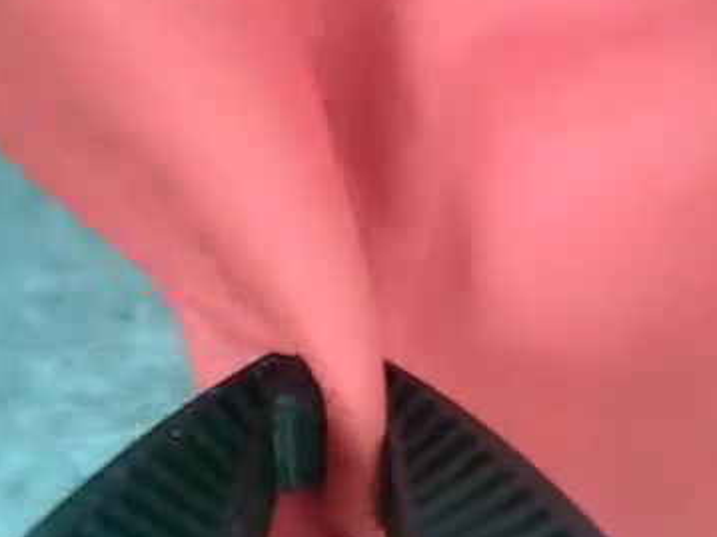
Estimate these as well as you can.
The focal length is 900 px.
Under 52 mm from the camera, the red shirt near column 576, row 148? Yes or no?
no
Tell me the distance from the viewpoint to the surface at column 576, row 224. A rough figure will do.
13 cm
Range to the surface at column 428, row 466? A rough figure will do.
11 cm
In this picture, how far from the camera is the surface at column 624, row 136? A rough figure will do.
12 cm
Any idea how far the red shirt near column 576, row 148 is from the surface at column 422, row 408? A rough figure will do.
4 cm
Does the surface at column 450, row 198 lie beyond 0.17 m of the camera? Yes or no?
no
